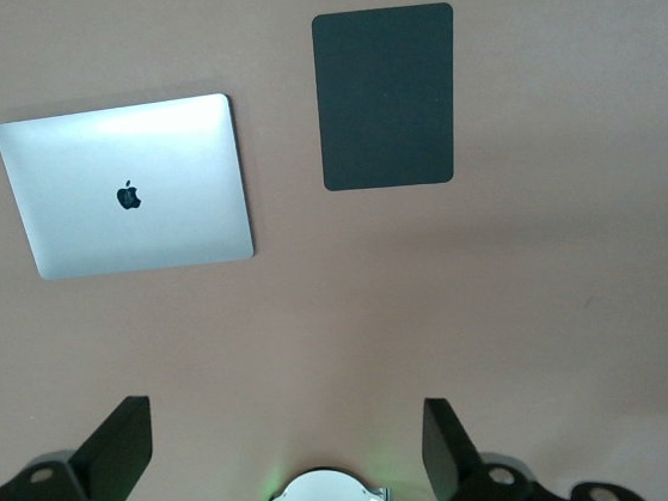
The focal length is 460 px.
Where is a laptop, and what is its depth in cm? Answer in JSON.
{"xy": [129, 188], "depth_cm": 60.1}
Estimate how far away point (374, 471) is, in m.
0.731
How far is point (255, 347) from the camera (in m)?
0.673
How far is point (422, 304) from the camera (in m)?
0.644
